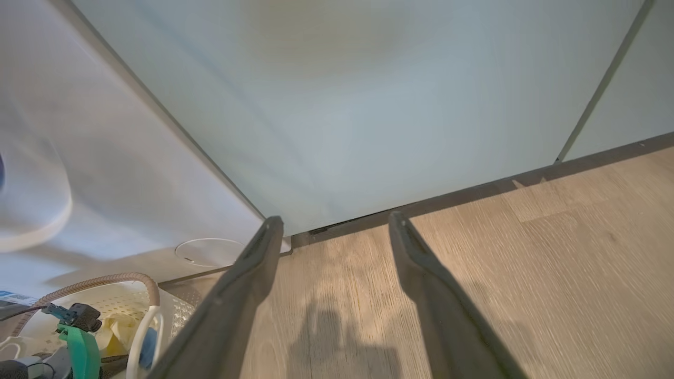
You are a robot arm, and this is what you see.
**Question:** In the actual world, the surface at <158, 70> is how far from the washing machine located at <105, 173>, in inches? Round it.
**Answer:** 6 in

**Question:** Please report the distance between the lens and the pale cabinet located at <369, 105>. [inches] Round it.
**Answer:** 9 in

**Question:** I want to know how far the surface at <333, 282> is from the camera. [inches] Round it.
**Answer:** 17 in

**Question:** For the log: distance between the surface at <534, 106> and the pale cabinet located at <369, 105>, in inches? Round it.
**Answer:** 7 in

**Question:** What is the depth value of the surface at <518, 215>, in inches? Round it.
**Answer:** 17 in

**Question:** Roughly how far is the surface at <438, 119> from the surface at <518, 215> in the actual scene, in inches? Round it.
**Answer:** 11 in

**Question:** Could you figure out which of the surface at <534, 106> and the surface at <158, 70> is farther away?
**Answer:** the surface at <534, 106>

